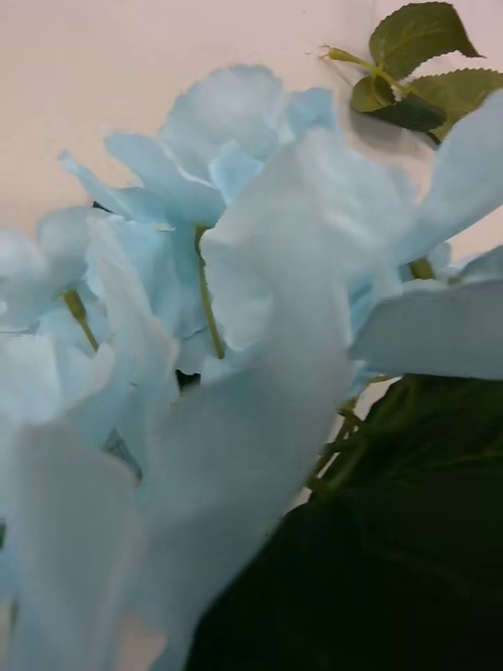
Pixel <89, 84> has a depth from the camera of 149 mm.
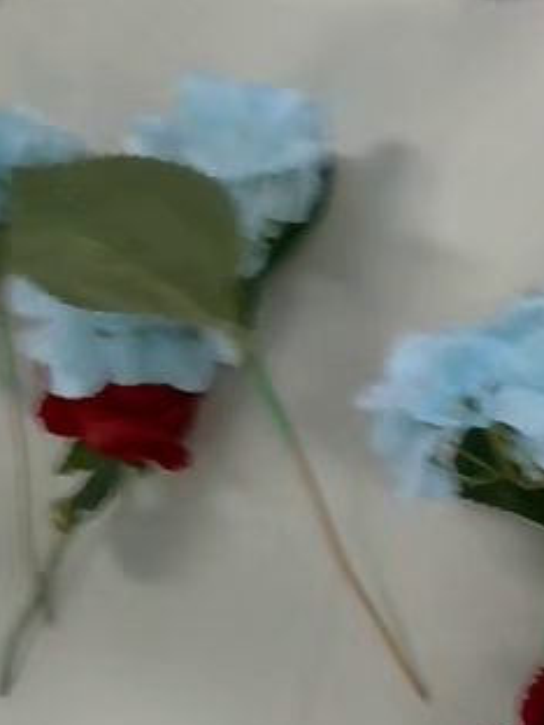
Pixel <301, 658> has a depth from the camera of 460 mm.
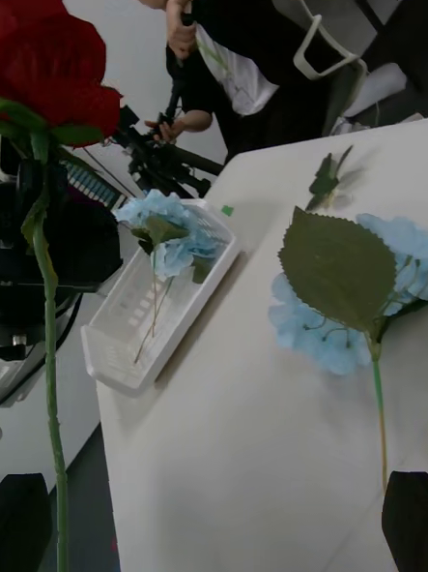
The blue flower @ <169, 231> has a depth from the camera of 724 mm.
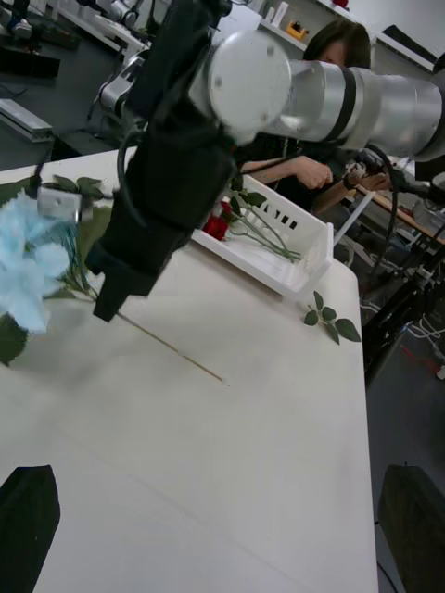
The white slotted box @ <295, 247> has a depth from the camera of 904 mm.
